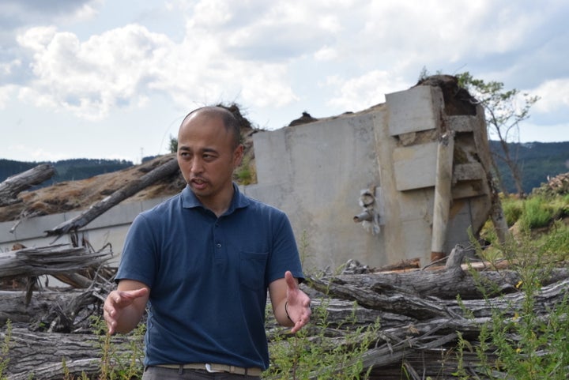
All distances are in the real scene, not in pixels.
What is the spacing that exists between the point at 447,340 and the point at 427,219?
260 inches

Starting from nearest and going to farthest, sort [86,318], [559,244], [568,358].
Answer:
[568,358]
[559,244]
[86,318]

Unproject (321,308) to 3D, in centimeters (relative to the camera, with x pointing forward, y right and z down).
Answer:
(452, 22, 70)

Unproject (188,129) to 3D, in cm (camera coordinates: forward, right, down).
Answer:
(278, -35, -22)

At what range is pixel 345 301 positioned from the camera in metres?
5.61

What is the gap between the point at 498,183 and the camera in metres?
25.0

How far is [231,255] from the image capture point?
273cm

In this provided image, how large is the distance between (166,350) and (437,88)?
9919 mm

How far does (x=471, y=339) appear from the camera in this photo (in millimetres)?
5547

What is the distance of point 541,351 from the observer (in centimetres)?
496

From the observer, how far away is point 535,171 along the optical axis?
1459 inches

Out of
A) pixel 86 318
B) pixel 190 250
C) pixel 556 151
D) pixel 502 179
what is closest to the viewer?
pixel 190 250

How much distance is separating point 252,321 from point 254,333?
0.16 feet

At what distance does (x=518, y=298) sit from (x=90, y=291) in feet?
11.6

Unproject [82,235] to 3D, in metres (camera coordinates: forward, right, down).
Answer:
(14.15, -3.75, 0.84)

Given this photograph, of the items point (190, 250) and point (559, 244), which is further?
point (559, 244)

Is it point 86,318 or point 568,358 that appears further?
point 86,318

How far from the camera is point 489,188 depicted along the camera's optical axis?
40.6 feet

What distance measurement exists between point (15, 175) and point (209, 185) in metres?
9.22

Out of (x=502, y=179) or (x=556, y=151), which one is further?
(x=556, y=151)

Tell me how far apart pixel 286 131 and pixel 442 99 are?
2.70 m

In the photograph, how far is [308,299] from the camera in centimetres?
255

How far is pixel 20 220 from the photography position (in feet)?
47.5
